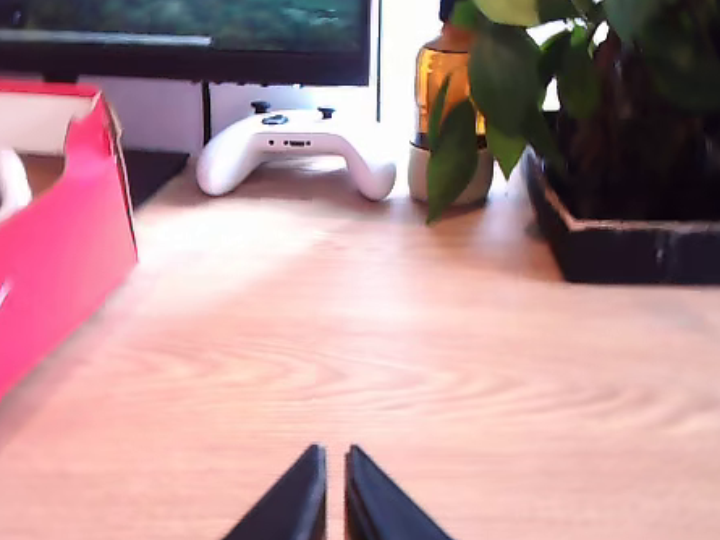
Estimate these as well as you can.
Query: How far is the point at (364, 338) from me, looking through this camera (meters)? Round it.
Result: 0.40 meters
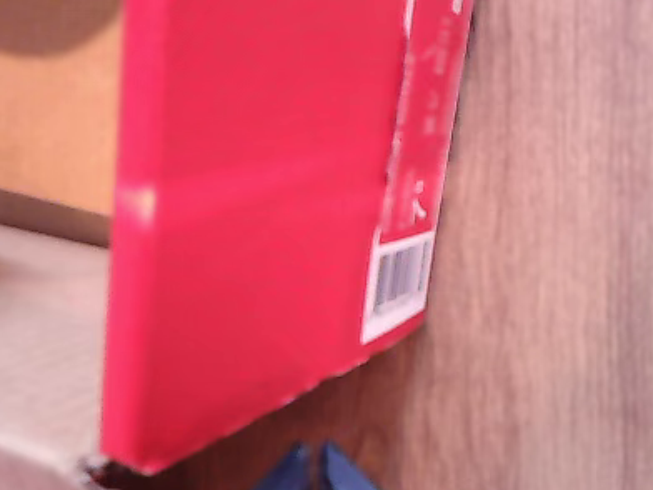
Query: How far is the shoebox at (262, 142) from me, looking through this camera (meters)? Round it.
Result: 0.10 meters
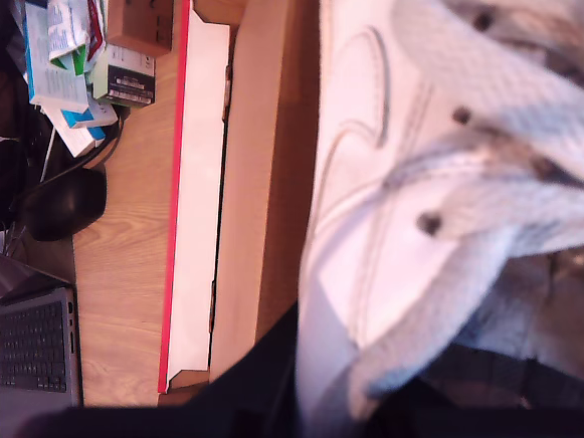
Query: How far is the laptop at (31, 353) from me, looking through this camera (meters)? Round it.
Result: 0.71 meters
